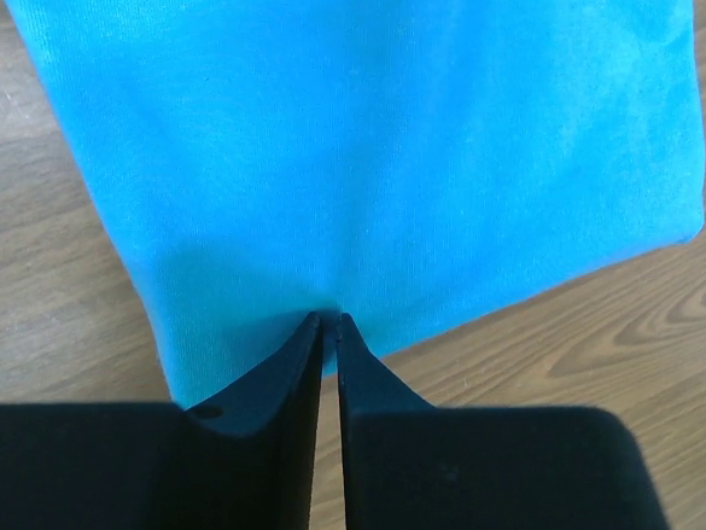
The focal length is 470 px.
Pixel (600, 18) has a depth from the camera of 14.6 centimeters.
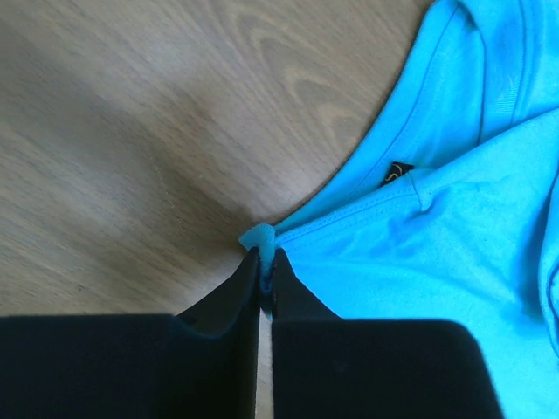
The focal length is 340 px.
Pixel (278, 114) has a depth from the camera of 14.6 centimeters.
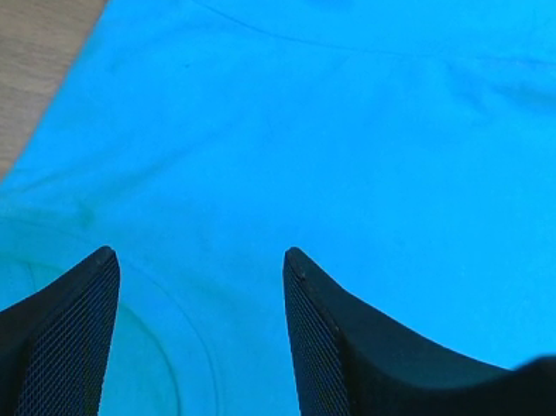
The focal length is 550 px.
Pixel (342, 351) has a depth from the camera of 8.2 centimeters.
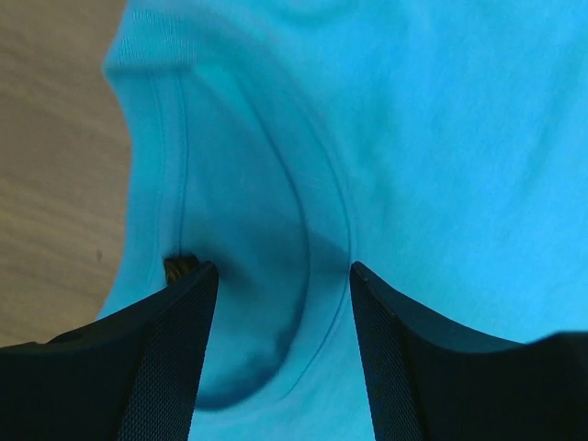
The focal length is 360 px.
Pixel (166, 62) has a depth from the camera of 12.8 centimeters.
